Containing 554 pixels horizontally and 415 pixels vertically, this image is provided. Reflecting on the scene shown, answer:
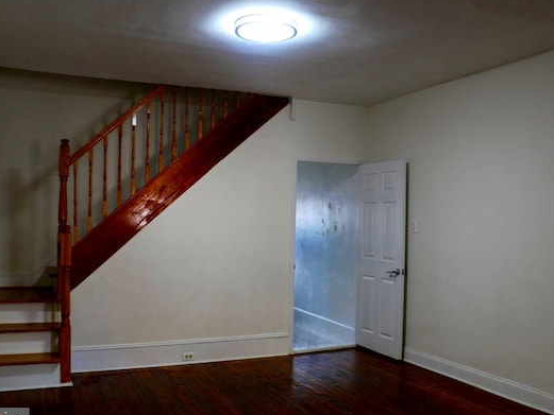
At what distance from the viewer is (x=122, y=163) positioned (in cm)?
556

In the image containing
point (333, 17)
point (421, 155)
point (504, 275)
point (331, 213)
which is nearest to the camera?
point (333, 17)

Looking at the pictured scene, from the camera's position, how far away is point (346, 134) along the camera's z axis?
19.3 ft

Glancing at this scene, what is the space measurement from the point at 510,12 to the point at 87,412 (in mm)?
3892

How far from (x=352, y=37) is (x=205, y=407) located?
114 inches

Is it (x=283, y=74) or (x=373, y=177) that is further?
(x=373, y=177)

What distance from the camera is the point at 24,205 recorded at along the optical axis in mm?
5319

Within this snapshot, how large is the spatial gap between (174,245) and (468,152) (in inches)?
113

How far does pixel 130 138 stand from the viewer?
18.3 feet

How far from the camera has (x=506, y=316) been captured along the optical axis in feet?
13.6

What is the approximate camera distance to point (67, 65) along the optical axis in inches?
179

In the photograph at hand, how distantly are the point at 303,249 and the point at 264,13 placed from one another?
14.5 ft

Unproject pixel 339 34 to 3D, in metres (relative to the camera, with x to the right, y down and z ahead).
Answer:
(0.43, -1.19, 3.60)

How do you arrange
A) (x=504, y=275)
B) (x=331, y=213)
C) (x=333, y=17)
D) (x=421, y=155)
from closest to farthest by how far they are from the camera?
(x=333, y=17) → (x=504, y=275) → (x=421, y=155) → (x=331, y=213)

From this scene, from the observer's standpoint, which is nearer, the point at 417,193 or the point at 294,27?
the point at 294,27

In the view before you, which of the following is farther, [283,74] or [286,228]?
[286,228]

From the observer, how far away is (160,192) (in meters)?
5.06

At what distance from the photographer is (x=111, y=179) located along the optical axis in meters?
5.56

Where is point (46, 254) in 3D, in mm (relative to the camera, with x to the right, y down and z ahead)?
(-2323, 471, 5397)

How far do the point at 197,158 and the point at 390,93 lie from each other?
2066mm

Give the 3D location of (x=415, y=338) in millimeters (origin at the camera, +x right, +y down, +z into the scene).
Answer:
(1362, 1288, 5148)

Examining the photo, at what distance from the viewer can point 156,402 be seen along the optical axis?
4.04 m

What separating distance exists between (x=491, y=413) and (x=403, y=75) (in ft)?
9.35
